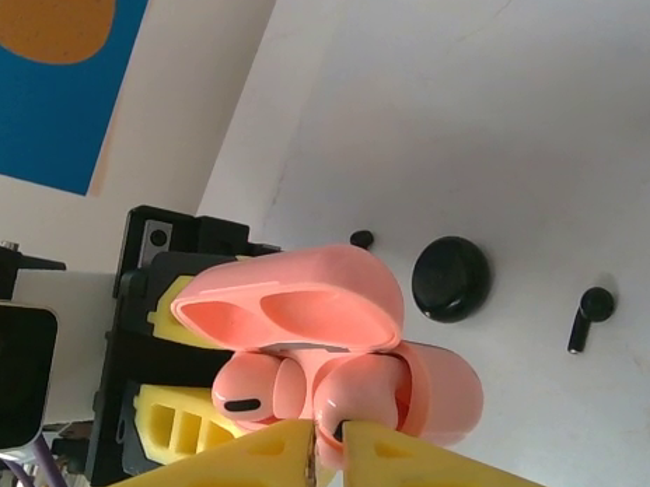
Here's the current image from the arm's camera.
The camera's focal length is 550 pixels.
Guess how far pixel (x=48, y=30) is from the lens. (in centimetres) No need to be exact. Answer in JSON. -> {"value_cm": 63}
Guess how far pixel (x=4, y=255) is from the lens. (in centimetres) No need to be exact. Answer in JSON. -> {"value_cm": 17}
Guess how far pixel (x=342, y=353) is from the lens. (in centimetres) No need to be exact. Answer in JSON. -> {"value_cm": 11}
